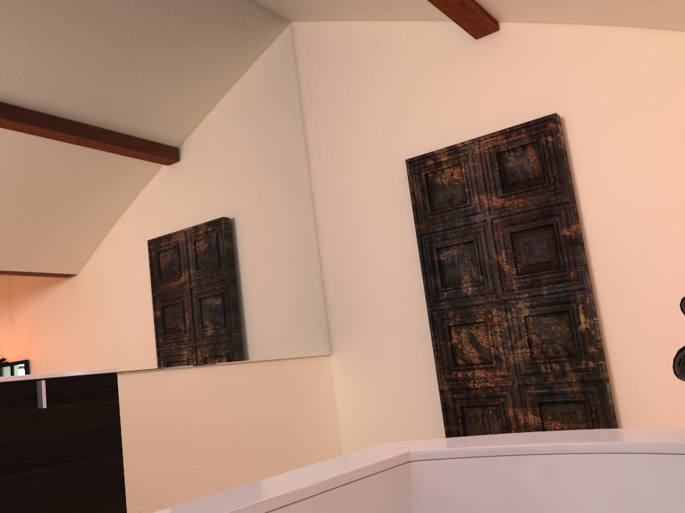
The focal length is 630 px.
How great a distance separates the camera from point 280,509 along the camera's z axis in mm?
761

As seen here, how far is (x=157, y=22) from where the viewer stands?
2.53 metres

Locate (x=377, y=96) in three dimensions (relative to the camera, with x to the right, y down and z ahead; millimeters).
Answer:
(159, -720, 2902)

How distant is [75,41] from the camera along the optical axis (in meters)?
2.20

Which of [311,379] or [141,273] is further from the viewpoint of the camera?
[311,379]

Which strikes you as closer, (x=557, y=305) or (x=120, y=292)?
(x=120, y=292)

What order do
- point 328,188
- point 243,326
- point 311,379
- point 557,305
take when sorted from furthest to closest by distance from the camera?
point 328,188 > point 311,379 > point 243,326 > point 557,305

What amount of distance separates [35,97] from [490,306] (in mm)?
1720

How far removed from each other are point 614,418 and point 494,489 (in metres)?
1.39

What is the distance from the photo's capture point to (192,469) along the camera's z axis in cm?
219

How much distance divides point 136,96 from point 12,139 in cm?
54

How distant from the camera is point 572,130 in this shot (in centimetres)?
235

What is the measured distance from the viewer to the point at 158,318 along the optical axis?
86.2 inches

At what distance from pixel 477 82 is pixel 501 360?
1.13m

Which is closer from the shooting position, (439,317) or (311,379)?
(439,317)

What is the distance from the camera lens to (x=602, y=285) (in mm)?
2223

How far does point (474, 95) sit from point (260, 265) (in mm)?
1120

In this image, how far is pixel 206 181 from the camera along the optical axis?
2.52 m

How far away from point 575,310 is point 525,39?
1.08 metres

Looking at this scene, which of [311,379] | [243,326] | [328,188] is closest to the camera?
[243,326]

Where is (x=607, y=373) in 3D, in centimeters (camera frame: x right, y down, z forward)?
(91, 41, 216)

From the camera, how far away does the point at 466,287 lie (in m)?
2.47

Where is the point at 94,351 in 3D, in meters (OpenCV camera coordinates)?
(-0.77, 0.30, 1.97)
